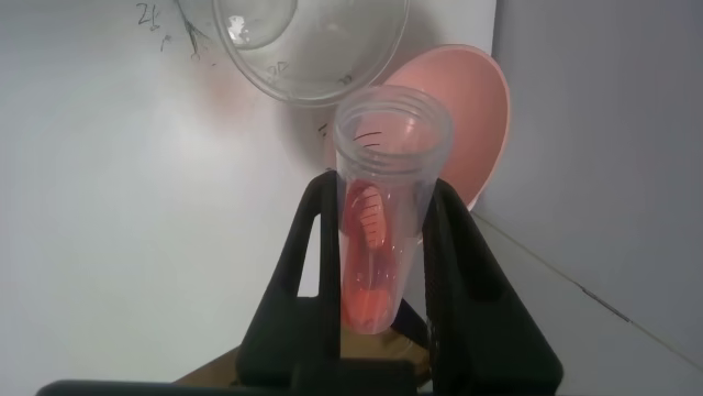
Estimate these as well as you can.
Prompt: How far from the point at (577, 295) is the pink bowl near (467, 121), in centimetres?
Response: Close to 23.2 cm.

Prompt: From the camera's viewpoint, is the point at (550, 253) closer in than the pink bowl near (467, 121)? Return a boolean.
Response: False

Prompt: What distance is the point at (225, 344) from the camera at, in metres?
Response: It's roughly 0.341 m from the lens.

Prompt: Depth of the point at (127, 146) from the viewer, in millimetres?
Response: I'd estimate 214 mm.

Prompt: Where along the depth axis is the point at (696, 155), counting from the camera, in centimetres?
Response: 23.1 cm from the camera.

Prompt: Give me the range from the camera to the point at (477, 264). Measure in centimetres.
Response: The camera is 8.8 cm from the point at (477, 264).

